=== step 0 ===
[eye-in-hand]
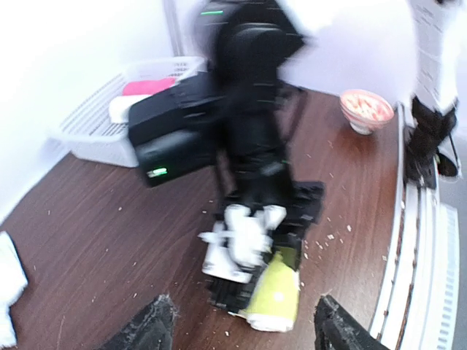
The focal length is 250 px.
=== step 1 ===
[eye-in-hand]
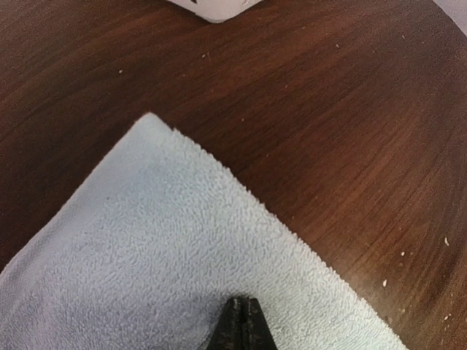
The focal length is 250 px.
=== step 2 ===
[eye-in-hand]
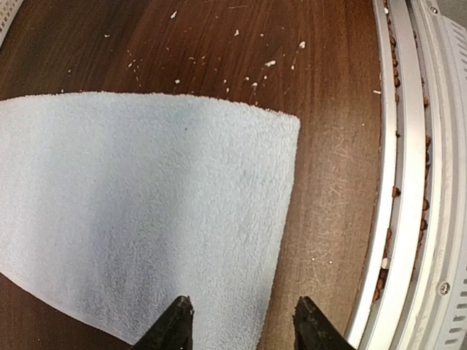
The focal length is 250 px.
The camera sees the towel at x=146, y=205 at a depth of 6.1 in.
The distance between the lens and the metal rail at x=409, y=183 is 5.9 in.
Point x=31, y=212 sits 6.3 in from the camera.
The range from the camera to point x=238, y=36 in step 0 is 4.8 in.
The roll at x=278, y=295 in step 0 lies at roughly 9.1 in from the camera.
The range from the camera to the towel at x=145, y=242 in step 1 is 3.5 in.
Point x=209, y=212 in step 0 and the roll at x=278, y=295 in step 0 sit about 6.8 in from each other.
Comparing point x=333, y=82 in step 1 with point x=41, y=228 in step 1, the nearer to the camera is point x=41, y=228 in step 1.
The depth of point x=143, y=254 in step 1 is 3.5 in.
